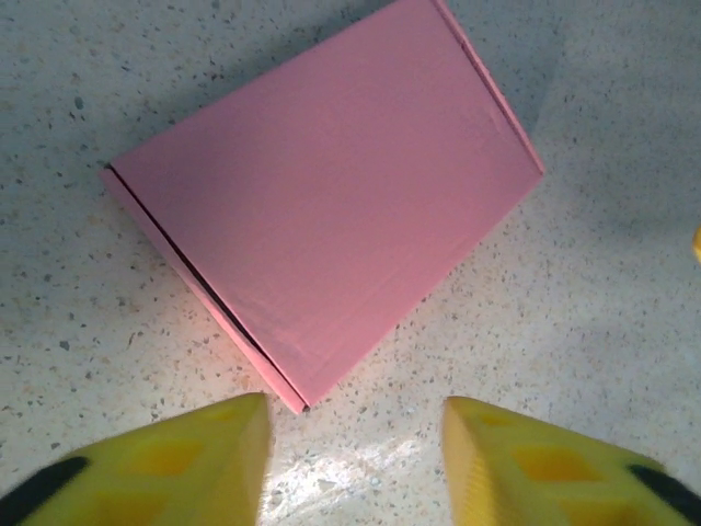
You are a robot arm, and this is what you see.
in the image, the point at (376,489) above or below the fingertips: below
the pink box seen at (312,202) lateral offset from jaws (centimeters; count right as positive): -2
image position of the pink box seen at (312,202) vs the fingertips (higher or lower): higher
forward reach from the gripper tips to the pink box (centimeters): 12
